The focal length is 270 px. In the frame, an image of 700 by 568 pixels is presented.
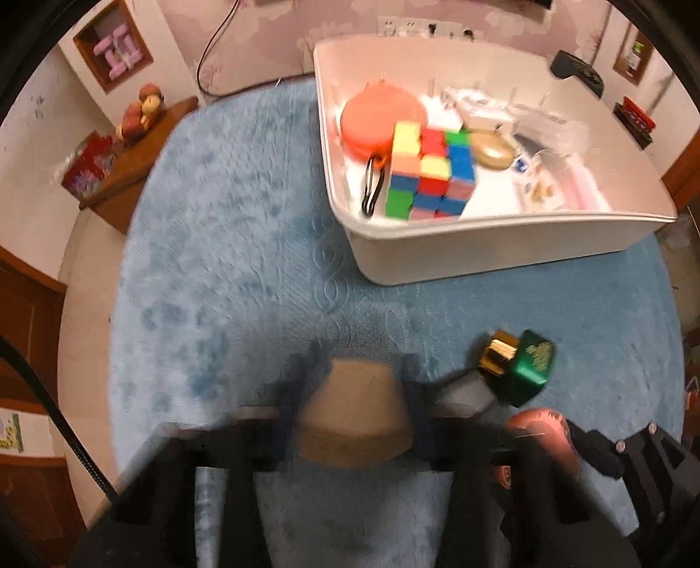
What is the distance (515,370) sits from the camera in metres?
0.118

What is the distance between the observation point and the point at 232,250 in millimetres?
197

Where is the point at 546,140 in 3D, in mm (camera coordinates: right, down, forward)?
(194, -151, 180)

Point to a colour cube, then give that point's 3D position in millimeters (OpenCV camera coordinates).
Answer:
(427,175), at (45, -69, 142)

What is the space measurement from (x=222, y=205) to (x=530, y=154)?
0.313m

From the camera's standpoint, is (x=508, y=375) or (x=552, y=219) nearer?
(x=552, y=219)

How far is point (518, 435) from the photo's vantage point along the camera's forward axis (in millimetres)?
62

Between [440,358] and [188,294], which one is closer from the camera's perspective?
[440,358]

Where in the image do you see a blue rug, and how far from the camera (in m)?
(228, 245), 0.199 m

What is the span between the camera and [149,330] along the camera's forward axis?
7.13 inches

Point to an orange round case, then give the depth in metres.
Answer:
(379, 118), 0.179 metres

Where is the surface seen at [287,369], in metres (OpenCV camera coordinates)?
(-0.041, 0.049, 0.165)

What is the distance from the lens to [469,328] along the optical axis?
16.5cm

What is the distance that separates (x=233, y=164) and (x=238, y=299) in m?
0.146

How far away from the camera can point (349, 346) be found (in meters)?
0.168

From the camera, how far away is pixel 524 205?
19.0 cm

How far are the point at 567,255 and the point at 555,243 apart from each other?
0.054m

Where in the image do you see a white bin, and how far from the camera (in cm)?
(481, 249), 13.0 cm

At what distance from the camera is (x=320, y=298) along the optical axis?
0.179 meters

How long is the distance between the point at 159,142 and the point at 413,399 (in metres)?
0.935

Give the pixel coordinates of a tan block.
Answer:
(357,422)

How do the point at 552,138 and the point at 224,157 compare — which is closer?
the point at 552,138
